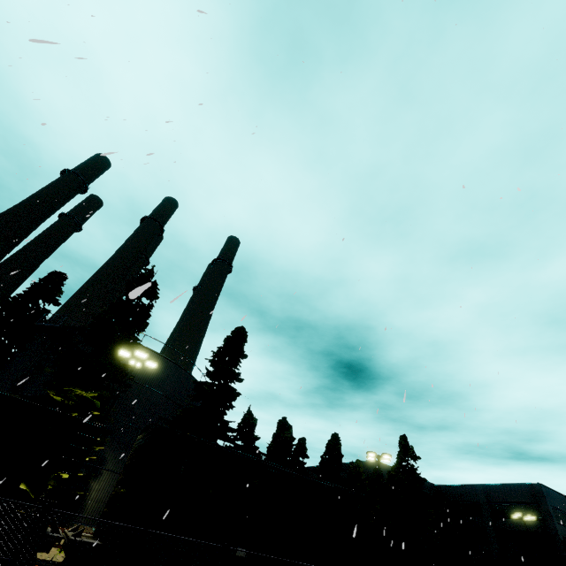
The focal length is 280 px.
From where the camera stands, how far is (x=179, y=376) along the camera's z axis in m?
27.7

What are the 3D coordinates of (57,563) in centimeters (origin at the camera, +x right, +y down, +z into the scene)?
(-966, 1200, 1209)

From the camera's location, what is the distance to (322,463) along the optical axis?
38000mm

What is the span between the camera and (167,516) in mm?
9719

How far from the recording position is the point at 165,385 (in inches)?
1030

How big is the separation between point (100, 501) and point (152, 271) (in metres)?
17.6

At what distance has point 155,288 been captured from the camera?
82.3 feet

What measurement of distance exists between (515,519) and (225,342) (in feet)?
166

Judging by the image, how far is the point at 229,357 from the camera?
87.2ft

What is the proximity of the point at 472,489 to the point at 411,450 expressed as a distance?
26.6 m

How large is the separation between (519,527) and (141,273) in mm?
60332

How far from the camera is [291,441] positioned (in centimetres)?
4234

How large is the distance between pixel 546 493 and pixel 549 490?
159 centimetres

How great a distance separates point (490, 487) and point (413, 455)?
25619 millimetres

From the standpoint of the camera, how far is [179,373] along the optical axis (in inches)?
1095

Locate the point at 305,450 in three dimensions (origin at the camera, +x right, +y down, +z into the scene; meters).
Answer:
(4.11, 30.53, 51.56)

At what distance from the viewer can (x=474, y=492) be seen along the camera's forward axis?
46.6 meters

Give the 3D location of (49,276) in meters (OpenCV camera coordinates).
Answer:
(-22.98, -0.65, 27.80)
